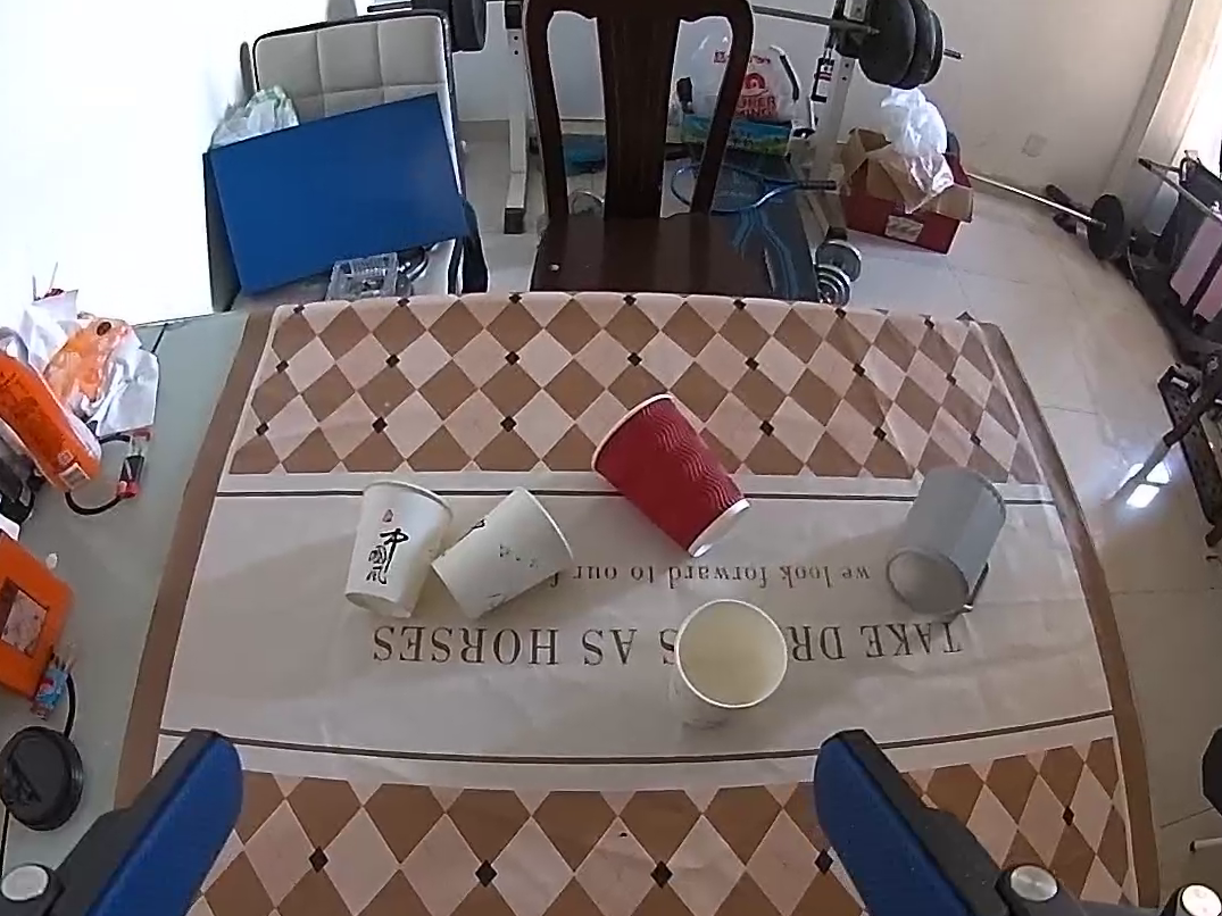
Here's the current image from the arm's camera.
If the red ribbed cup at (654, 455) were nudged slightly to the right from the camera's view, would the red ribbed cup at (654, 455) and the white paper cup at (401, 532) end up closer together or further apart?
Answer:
further apart
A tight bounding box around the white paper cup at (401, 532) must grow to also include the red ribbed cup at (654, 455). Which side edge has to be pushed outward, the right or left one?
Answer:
right
